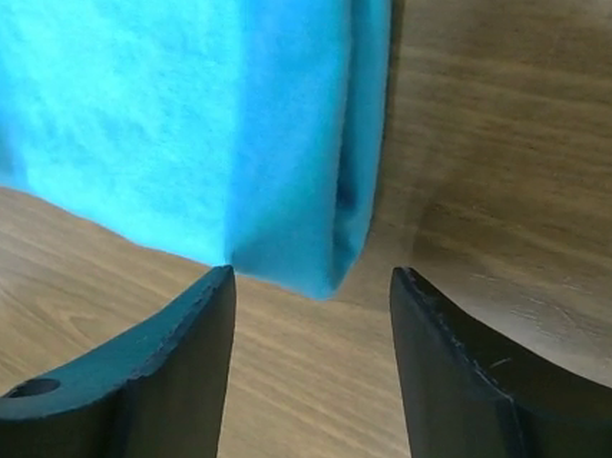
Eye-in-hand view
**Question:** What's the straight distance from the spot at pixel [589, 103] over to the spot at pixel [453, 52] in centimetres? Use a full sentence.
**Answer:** As the crow flies, the spot at pixel [589, 103] to the spot at pixel [453, 52] is 3.3 centimetres.

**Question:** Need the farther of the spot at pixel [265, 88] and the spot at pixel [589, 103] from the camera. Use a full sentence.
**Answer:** Ranking the spot at pixel [265, 88] and the spot at pixel [589, 103] by depth, the farther comes out as the spot at pixel [265, 88].

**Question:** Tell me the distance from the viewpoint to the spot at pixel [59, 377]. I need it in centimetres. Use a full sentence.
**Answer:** The depth of the spot at pixel [59, 377] is 7.9 centimetres.

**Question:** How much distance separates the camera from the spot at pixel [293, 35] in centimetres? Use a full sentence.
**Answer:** The depth of the spot at pixel [293, 35] is 13.1 centimetres.

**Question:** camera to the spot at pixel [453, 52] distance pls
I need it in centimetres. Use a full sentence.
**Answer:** The spot at pixel [453, 52] has a depth from the camera of 13.2 centimetres.

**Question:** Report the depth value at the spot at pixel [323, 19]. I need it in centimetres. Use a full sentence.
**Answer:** The range from the camera to the spot at pixel [323, 19] is 12.5 centimetres.

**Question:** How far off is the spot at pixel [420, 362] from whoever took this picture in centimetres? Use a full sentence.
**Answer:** The depth of the spot at pixel [420, 362] is 11.0 centimetres.

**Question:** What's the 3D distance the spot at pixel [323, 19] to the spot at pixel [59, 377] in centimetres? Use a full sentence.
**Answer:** The spot at pixel [59, 377] lies at a distance from the spot at pixel [323, 19] of about 9.3 centimetres.

